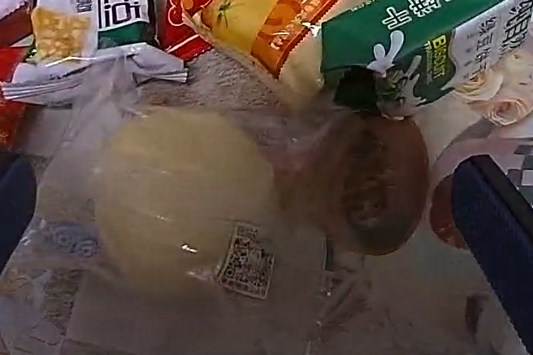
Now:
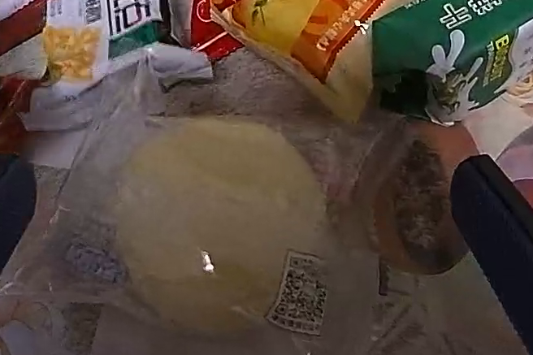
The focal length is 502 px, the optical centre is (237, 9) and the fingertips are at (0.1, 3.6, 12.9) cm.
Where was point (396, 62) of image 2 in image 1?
[339, 59]
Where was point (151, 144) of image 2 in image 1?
[123, 130]
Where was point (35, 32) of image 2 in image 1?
[25, 34]
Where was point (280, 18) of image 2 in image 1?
[241, 21]
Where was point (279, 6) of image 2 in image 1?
[239, 10]
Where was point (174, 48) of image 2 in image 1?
[154, 49]
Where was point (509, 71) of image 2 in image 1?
[452, 69]
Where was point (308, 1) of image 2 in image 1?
[265, 5]
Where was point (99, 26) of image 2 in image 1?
[89, 17]
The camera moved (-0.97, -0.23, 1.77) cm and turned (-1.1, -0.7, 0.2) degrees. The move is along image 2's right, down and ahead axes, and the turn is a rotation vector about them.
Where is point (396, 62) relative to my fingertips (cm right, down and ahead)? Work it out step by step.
In image 1: (339, 59)
Lens distortion: too large to triangulate
Estimated depth ~ 12.5 cm
Right of the camera ~ 4.1 cm
Down from the camera ~ 1.4 cm
From the fingertips = (right, down, depth) - fingertips = (4.1, 1.4, 12.5) - (0.1, 3.6, 12.9) = (4.0, -2.2, -0.4) cm
Between the fingers? no
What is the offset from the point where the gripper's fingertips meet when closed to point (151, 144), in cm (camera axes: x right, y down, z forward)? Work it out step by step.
In image 1: (123, 130)
Lens distortion: small
With the camera's turn undone = (123, 130) rotated by (1.1, 0.7, -0.2) degrees = (130, 120)
Shift in y = 120 - 144 = -24 px
Pixels from centre = 120 - 9 = 111 px
Depth = (focal length * move down - pixels from centre * move ahead) / shift = (502 * (-0.23) - 111 * 1.77) / (-24) = (-115.46 - 196.47) / (-24) = -311.93 / (-24) = 13.0 cm
Right of the camera = (x - centre x) * depth / focal length = (151 - 237) * 13.0 / 502 = -2.2 cm
Down from the camera = (y - centre y) * depth / focal length = (144 - 9) * 13.0 / 502 = 3.5 cm
From the fingertips = (right, down, depth) - fingertips = (-2.2, 3.5, 13.0) - (0.1, 3.6, 12.9) = (-2.3, -0.1, 0.1) cm
Between the fingers? maybe
